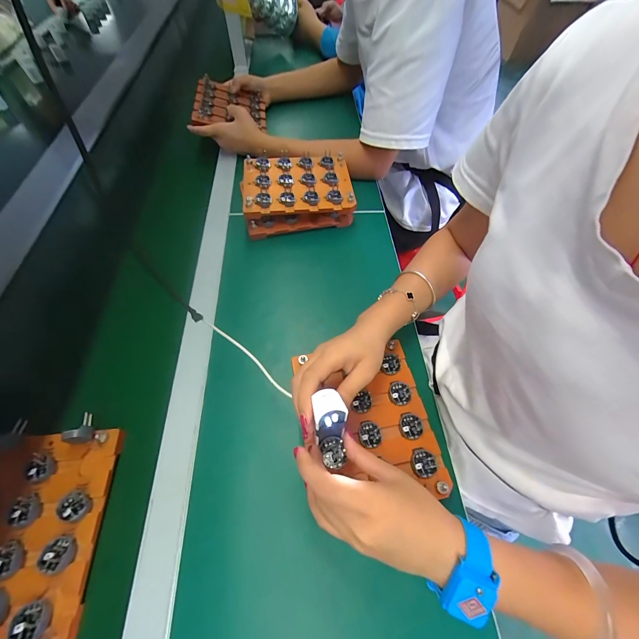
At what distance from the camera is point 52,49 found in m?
0.863

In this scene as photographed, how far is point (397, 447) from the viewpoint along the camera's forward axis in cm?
34.0

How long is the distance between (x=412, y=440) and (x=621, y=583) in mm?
178

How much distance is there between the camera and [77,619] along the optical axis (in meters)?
0.271

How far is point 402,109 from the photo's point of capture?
1.534 feet

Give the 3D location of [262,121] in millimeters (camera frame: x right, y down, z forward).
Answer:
(-129, -449, 674)

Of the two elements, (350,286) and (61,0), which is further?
(61,0)

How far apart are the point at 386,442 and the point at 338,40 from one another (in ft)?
2.923

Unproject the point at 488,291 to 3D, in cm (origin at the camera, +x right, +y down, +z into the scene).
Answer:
(13.7, -2.3, 24.2)

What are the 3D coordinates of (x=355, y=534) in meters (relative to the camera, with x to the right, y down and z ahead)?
(0.026, 0.155, 0.214)

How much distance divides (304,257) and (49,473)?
0.437 metres

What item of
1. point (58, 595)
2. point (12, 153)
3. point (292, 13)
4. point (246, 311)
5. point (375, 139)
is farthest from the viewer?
point (292, 13)

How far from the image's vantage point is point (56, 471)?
0.330 m

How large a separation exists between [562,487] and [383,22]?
631 mm

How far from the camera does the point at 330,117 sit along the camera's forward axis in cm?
88.4

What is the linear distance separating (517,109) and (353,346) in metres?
0.230

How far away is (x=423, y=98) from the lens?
1.515 ft

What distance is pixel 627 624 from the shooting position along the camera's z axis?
0.657 feet

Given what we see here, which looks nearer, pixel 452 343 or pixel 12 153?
pixel 452 343

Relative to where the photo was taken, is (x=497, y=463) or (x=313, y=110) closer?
(x=497, y=463)

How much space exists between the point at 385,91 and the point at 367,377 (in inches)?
17.68

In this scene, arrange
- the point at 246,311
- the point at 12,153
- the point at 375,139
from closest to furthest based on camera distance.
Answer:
the point at 246,311, the point at 375,139, the point at 12,153

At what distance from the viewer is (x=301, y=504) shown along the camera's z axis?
33.3 cm
